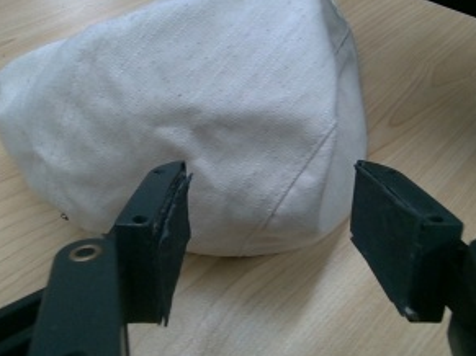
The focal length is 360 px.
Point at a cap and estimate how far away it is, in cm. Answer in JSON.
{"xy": [198, 111], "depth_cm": 13.1}
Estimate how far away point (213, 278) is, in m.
0.163
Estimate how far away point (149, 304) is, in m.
0.074
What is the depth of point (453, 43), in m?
0.284
